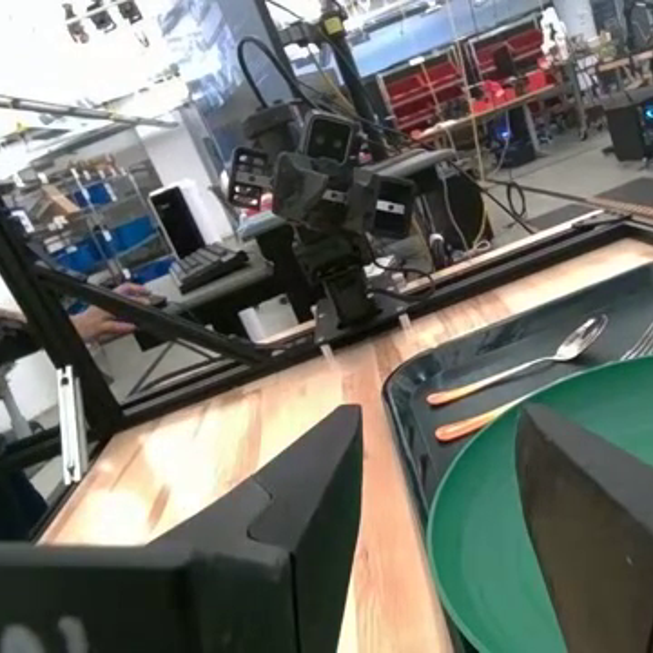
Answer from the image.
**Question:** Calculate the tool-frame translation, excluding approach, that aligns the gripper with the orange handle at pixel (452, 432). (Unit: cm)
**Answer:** 4.5 right, 19.3 down

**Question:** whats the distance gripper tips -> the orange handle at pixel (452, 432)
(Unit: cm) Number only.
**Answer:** 38.8

